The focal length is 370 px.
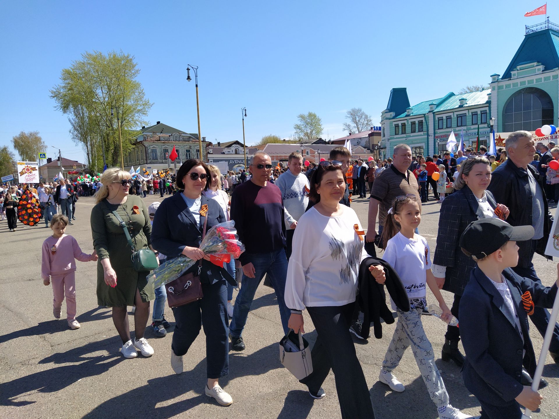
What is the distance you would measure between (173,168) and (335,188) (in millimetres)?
66013

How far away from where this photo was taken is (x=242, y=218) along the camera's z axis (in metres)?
3.79

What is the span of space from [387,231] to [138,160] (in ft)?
259

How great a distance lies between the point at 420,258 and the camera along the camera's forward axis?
293 cm

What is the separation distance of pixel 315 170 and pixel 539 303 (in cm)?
174

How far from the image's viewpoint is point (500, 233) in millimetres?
1947

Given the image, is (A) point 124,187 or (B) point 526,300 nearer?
(B) point 526,300

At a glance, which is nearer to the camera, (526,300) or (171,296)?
(526,300)

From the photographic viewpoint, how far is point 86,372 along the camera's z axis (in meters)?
3.65

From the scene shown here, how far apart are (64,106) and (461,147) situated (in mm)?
46018

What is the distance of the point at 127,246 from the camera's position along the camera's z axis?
12.5ft

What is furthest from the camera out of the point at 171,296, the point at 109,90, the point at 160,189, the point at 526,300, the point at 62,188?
the point at 109,90

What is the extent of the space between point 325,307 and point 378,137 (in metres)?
81.4

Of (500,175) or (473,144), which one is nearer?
(500,175)

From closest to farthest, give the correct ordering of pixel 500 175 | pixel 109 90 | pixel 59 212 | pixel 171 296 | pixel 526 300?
pixel 526 300 < pixel 171 296 < pixel 500 175 < pixel 59 212 < pixel 109 90

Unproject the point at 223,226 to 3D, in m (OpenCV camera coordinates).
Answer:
(-0.47, 0.14, 3.09)

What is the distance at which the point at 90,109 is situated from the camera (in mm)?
46188

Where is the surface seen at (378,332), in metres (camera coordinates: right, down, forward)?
(0.67, 0.84, 2.48)

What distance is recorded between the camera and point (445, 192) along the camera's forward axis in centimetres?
1539

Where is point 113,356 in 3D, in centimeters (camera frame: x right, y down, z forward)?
(-181, 160, 399)

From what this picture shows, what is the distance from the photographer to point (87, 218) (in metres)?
19.8

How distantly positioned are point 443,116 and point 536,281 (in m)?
55.4

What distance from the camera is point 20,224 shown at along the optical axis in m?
20.3
